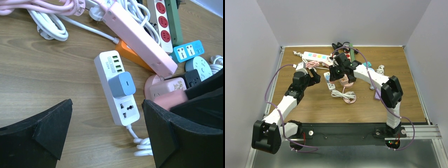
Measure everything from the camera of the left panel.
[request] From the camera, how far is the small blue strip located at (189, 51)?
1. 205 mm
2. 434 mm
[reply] 2. 434 mm
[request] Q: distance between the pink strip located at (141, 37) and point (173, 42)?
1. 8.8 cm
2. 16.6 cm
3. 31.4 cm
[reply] 2. 16.6 cm
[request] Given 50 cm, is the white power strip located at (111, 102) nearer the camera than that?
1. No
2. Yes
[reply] 2. Yes
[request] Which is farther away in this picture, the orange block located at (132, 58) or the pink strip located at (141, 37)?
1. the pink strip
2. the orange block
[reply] 2. the orange block
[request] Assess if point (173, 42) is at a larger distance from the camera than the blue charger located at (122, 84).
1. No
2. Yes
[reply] 2. Yes
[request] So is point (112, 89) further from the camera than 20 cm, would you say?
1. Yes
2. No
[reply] 1. Yes
